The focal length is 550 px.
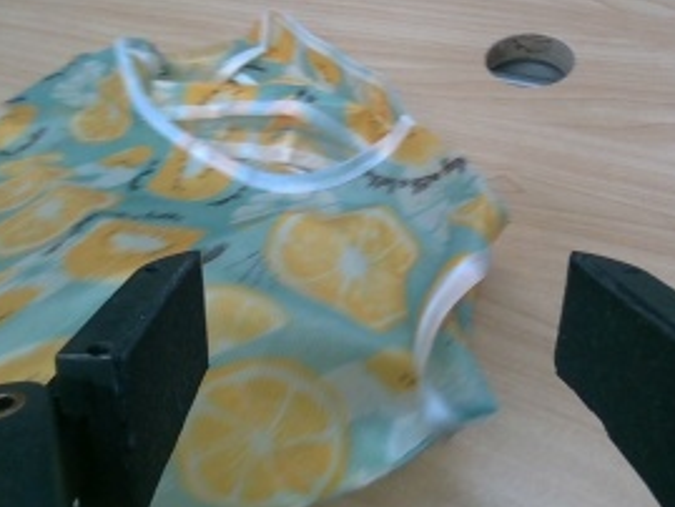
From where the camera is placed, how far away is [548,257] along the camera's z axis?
239 mm

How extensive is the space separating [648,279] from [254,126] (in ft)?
0.78

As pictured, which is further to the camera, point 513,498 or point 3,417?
point 513,498

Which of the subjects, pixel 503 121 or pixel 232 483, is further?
pixel 503 121

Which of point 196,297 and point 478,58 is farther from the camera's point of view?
point 478,58

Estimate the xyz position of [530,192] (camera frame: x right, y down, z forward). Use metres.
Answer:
(0.092, -0.029, 0.261)

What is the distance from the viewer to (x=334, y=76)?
0.992 feet

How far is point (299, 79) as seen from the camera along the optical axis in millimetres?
309

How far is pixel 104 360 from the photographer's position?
0.06 metres

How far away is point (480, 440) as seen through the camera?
0.20 meters

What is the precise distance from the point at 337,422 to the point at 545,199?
0.15m

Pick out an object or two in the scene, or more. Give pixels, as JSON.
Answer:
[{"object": "white-trimmed armhole", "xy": [450, 294]}, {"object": "garment", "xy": [345, 267]}]

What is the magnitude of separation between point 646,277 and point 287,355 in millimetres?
124

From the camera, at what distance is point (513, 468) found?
0.629ft

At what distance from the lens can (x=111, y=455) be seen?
0.222ft

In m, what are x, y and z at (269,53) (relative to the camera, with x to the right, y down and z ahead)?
(-0.041, -0.122, 0.331)

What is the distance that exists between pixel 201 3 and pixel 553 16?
25.0 cm

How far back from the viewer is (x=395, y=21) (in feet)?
1.18
